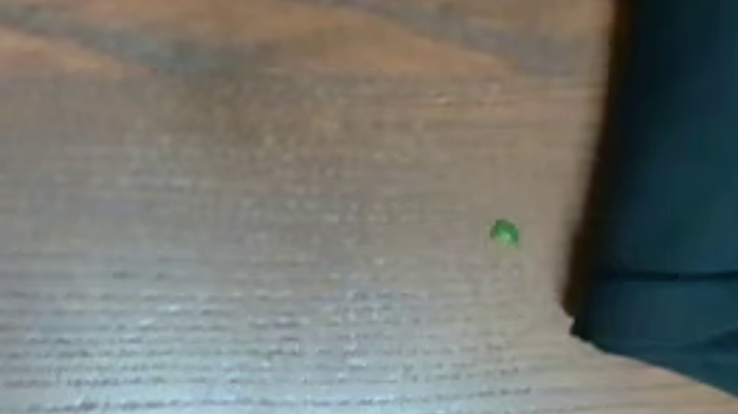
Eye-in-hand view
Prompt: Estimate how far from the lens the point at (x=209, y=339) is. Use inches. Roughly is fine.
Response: I'd say 9 inches.

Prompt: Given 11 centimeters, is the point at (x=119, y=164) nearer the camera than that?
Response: no

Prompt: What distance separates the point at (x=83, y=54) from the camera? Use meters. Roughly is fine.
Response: About 0.21 meters from the camera.

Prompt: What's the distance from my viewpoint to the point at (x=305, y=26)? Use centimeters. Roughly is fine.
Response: 22 centimeters from the camera.

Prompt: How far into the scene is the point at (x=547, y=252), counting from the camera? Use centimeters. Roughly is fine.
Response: The point at (x=547, y=252) sits about 23 centimeters away.

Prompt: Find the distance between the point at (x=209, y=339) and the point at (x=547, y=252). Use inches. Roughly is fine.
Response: About 3 inches.

